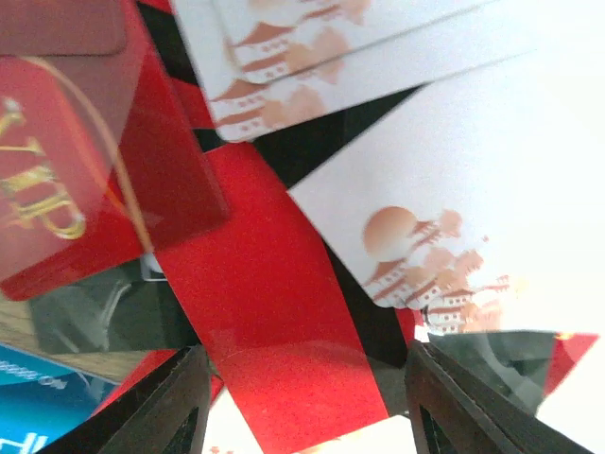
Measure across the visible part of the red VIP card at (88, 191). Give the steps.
Physical size ≈ 4.1 cm
Endpoints: (27, 58), (121, 263)
Size in pixels = √((121 - 27)² + (263 - 58)²) = 226 px
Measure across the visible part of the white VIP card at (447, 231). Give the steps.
Physical size ≈ 5.8 cm
Endpoints: (447, 79), (448, 333)
Size in pixels = √((448 - 447)² + (333 - 79)²) = 254 px
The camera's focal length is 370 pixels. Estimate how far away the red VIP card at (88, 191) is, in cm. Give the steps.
Depth = focal length × physical size / size in pixels = 370 × 4.1 / 226 = 6.7 cm
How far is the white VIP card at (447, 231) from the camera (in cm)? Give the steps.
Depth = focal length × physical size / size in pixels = 370 × 5.8 / 254 = 8.4 cm
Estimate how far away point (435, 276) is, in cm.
8.3
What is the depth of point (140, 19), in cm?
6.4
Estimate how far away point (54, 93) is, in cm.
6.7
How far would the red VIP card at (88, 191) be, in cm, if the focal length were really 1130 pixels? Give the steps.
Depth = focal length × physical size / size in pixels = 1130 × 4.1 / 226 = 20.5 cm
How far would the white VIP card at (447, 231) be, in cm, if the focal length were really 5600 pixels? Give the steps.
Depth = focal length × physical size / size in pixels = 5600 × 5.8 / 254 = 127.9 cm
